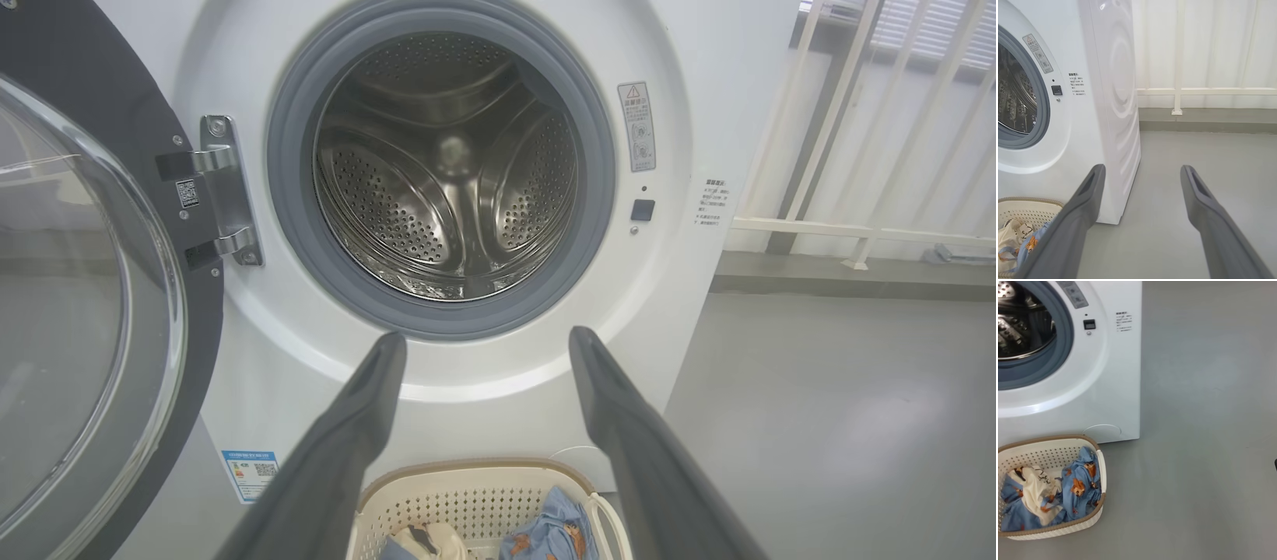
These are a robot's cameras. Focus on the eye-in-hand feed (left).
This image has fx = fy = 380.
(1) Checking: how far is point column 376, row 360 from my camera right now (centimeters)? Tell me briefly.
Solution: Around 9.3 cm.
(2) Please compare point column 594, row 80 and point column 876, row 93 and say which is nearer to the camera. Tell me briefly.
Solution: Point column 594, row 80, by the look of it.
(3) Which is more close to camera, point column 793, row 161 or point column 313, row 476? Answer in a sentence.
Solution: Point column 313, row 476 is closest.
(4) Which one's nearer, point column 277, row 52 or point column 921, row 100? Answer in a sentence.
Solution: The nearer one is point column 277, row 52.
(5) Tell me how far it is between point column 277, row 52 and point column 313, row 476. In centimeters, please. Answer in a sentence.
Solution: My estimate is 37.3 cm.
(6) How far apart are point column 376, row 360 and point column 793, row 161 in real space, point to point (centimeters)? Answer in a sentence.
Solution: I'd say 171.3 cm.
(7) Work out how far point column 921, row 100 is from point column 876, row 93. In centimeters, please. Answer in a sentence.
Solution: My estimate is 17.5 cm.
